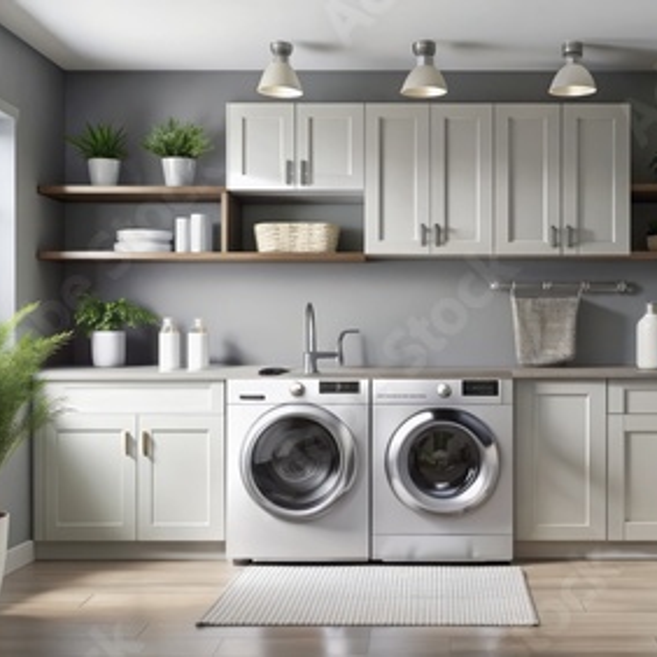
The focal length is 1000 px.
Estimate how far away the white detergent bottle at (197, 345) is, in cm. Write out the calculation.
Edge pixels: (197, 318), (197, 371)
Real size: about 25.0 cm
Size in the image = 371 - 318 = 53 px
Distance = focal length * real size / size in the image = 1000 * 25.0 / 53 = 471.7 cm
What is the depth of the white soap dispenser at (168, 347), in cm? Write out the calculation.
Edge pixels: (169, 316), (169, 372)
Real size: about 25.7 cm
Size in the image = 372 - 316 = 56 px
Distance = focal length * real size / size in the image = 1000 * 25.7 / 56 = 458.9 cm
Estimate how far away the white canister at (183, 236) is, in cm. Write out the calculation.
Edge pixels: (182, 216), (182, 253)
Real size: about 17.7 cm
Size in the image = 253 - 216 = 37 px
Distance = focal length * real size / size in the image = 1000 * 17.7 / 37 = 478.4 cm
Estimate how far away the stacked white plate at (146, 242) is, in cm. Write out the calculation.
Edge pixels: (114, 244), (171, 244)
Real size: about 27.4 cm
Size in the image = 171 - 114 = 57 px
Distance = focal length * real size / size in the image = 1000 * 27.4 / 57 = 480.7 cm
